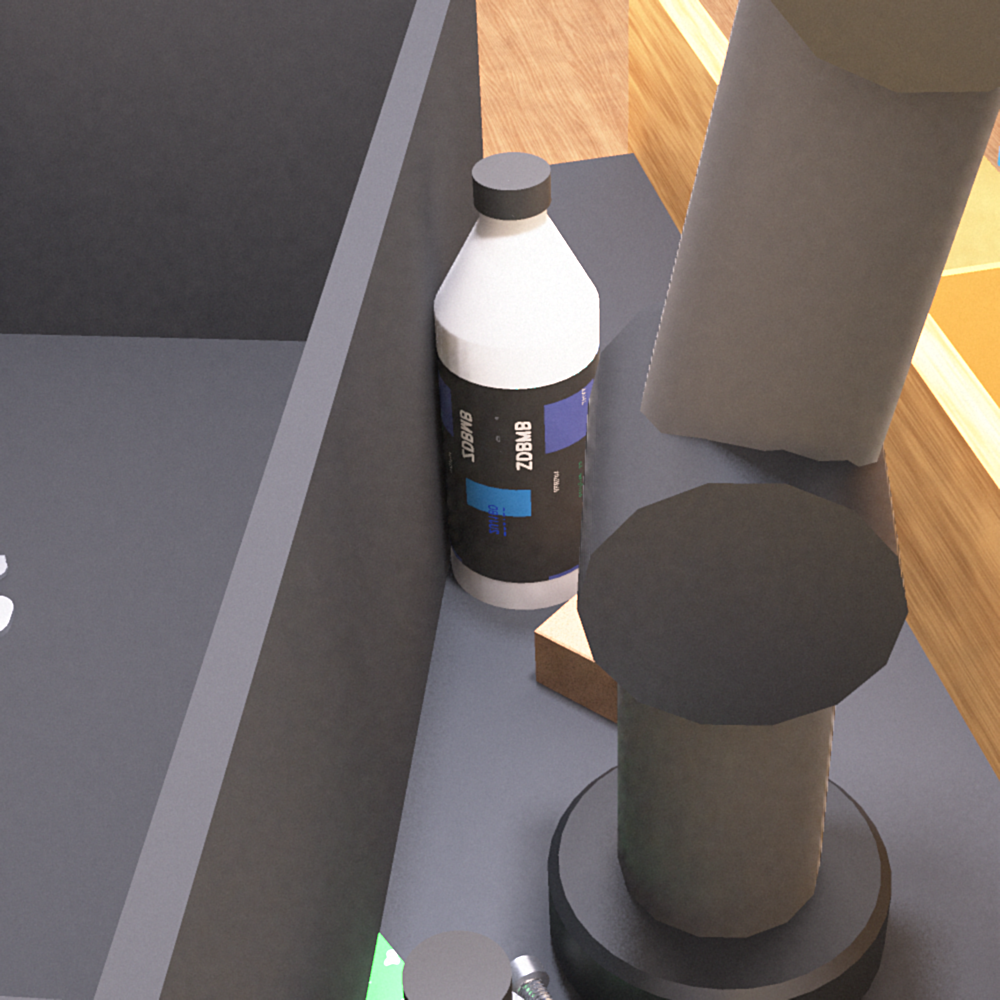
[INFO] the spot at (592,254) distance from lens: 1053 mm
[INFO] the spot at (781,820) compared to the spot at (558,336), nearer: the spot at (781,820)
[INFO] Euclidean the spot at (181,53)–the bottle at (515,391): 268 mm
